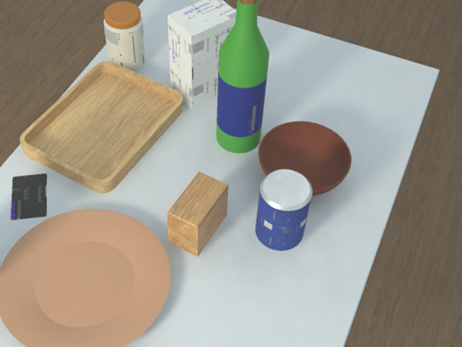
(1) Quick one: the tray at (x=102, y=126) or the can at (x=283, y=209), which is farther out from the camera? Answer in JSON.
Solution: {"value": "tray"}
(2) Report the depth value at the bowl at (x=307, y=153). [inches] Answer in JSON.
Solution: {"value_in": 44.5}
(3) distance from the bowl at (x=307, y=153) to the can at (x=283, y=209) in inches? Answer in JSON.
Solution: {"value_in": 8.8}
